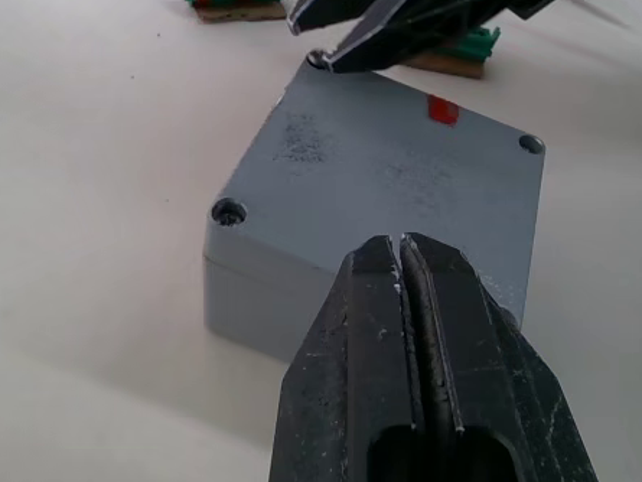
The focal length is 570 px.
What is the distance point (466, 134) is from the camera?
14.6cm

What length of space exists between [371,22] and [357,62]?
0.011m

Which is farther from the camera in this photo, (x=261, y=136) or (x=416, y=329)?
(x=261, y=136)

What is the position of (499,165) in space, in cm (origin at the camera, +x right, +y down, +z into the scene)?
(4.6, -1.9, 14.4)

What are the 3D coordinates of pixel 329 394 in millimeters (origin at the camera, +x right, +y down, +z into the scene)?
(1, 16, 62)

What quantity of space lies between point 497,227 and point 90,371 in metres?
0.105

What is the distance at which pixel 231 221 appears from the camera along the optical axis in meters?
0.122

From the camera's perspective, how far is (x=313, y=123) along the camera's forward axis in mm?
139

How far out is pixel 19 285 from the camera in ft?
0.497

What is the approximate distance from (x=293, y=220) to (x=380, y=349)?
0.205 ft

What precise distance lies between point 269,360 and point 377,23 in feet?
0.303

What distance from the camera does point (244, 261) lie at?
0.408 ft

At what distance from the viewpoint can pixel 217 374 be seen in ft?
0.489

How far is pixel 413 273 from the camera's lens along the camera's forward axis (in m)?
0.081

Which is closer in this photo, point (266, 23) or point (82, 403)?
point (82, 403)

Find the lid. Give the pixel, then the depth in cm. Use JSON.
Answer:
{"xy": [387, 159], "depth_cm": 13.8}

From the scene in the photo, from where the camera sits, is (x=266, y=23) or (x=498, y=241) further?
(x=266, y=23)

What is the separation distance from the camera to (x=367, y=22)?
14.4cm
